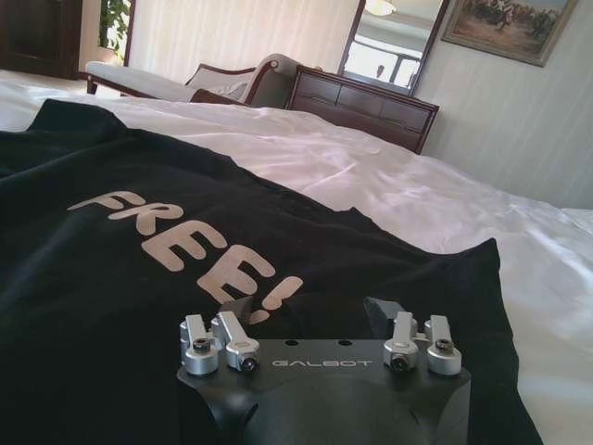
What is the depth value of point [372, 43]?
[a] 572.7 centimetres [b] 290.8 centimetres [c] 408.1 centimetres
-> b
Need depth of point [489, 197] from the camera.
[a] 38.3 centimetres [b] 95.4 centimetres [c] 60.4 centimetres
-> b
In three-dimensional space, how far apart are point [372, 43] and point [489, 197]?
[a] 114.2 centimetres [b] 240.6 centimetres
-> b
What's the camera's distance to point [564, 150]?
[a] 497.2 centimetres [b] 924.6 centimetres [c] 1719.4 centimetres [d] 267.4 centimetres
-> d
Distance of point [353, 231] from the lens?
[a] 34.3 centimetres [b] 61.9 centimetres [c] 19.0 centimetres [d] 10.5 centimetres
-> a
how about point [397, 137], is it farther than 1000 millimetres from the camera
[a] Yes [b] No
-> a
